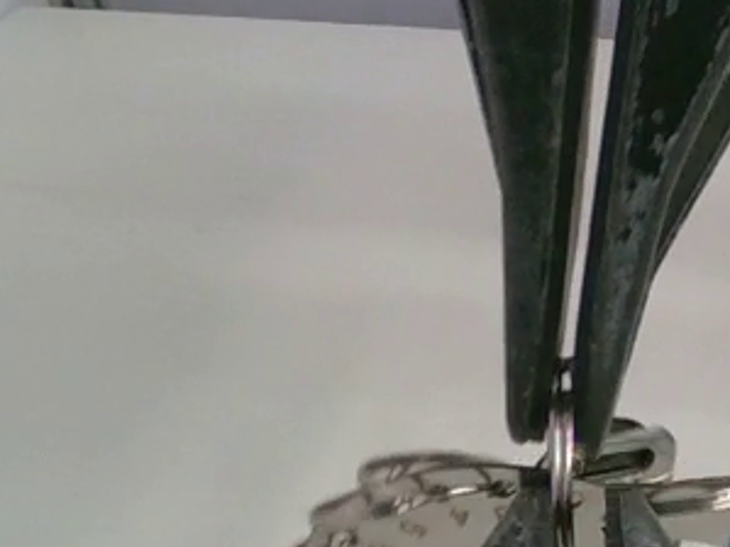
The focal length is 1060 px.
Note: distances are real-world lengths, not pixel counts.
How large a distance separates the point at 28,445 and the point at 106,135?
25.6 centimetres

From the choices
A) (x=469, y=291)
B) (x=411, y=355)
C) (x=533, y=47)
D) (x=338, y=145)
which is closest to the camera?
(x=533, y=47)

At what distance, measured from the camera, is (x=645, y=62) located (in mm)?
118

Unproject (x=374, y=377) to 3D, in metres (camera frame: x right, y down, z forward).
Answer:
(0.006, 0.044, 0.455)

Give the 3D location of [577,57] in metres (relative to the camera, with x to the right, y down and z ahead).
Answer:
(0.024, -0.024, 0.121)

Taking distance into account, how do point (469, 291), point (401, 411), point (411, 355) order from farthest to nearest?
1. point (469, 291)
2. point (411, 355)
3. point (401, 411)

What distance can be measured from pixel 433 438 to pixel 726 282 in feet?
0.527

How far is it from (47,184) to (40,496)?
9.45 inches

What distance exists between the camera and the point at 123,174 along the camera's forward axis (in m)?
0.625

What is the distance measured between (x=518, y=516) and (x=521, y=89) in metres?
0.051

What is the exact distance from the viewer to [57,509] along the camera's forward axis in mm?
421

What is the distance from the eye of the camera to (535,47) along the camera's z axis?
121 millimetres

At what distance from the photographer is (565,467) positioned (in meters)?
0.139

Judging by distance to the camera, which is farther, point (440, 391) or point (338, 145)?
point (338, 145)

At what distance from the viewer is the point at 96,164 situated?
25.03 inches

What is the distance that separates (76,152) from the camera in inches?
25.68

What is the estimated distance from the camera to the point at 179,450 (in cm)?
43.7

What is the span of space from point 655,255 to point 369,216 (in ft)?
1.394

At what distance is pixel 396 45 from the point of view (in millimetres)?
719

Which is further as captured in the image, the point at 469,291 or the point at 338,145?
the point at 338,145

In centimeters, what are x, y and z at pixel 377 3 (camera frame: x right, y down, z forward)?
(1.4, -19.2, 79.8)
